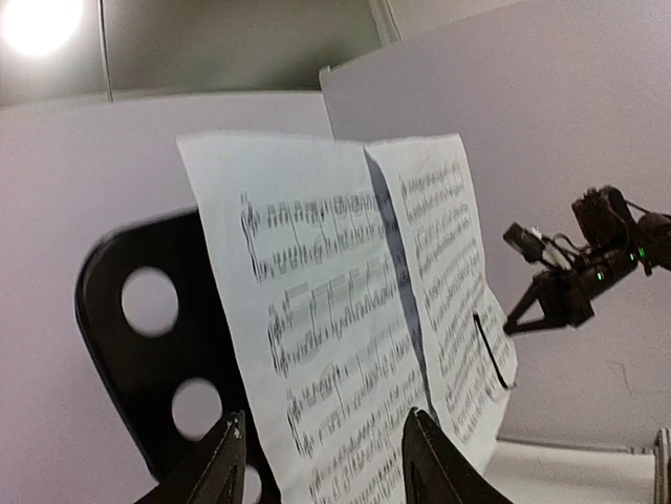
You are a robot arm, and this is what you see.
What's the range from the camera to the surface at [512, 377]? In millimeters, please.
364 millimeters.
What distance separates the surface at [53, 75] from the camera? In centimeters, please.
43.0 centimeters.
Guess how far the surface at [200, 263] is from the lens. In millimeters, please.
128 millimeters.
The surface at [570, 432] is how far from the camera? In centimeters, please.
63.7 centimeters.
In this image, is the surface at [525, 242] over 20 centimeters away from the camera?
Yes.
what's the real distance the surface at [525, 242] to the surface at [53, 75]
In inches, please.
29.5 inches.
